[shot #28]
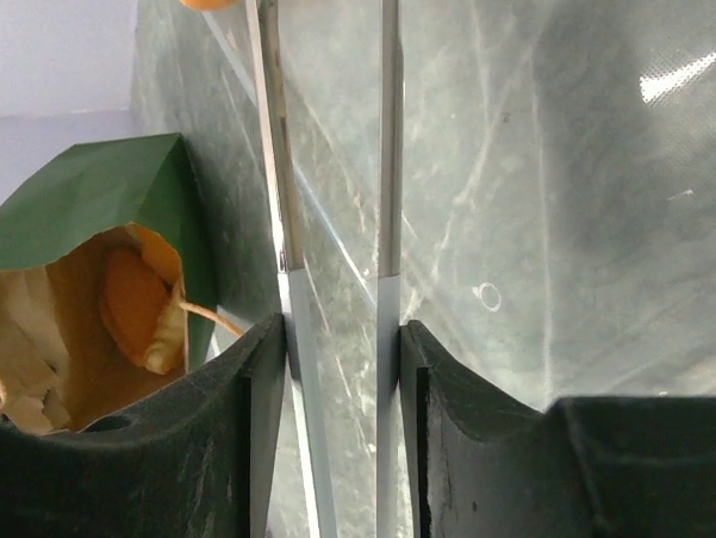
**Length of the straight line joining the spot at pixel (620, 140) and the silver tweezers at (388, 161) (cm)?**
The Euclidean distance from the spot at pixel (620, 140) to the silver tweezers at (388, 161) measures 6.3cm.

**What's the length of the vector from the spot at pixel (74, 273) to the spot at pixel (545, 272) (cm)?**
The real-world distance between the spot at pixel (74, 273) and the spot at pixel (545, 272) is approximately 39.4cm.

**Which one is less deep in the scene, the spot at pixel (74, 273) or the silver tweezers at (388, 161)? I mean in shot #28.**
Between the spot at pixel (74, 273) and the silver tweezers at (388, 161), the lens is nearest to the silver tweezers at (388, 161).

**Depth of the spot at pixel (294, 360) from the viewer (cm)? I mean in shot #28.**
The camera depth at the spot at pixel (294, 360) is 13.9cm.

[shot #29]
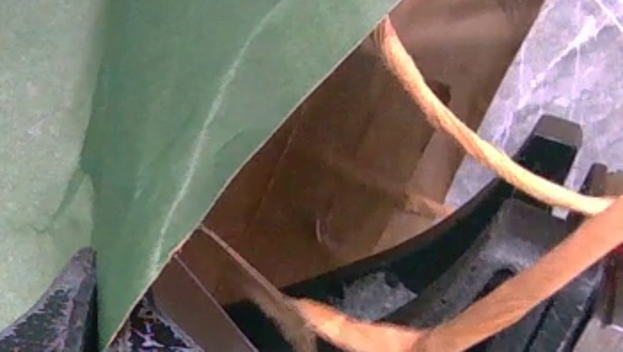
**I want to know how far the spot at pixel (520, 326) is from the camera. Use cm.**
From where the picture was taken, the spot at pixel (520, 326) is about 14.9cm away.

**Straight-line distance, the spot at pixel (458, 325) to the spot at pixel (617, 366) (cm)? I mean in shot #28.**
The real-world distance between the spot at pixel (458, 325) and the spot at pixel (617, 366) is approximately 7.2cm.

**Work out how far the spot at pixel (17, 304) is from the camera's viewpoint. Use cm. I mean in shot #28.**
The camera depth at the spot at pixel (17, 304) is 37.0cm.

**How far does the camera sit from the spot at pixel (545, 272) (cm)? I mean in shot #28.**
Along the camera's viewing axis, the spot at pixel (545, 272) is 16.4cm out.

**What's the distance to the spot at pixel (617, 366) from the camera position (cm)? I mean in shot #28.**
The spot at pixel (617, 366) appears at a camera distance of 15.0cm.

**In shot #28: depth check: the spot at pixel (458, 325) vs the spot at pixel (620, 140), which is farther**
Ranking the spot at pixel (458, 325) and the spot at pixel (620, 140) by depth, the farther comes out as the spot at pixel (458, 325).

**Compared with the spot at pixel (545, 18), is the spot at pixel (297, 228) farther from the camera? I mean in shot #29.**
No

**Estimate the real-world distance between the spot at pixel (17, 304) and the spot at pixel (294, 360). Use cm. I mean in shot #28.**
In the real scene, the spot at pixel (17, 304) and the spot at pixel (294, 360) are separated by 32.4cm, point to point.

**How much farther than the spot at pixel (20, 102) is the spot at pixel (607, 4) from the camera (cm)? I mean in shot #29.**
The front-to-back separation from the spot at pixel (20, 102) back to the spot at pixel (607, 4) is 18.6cm.

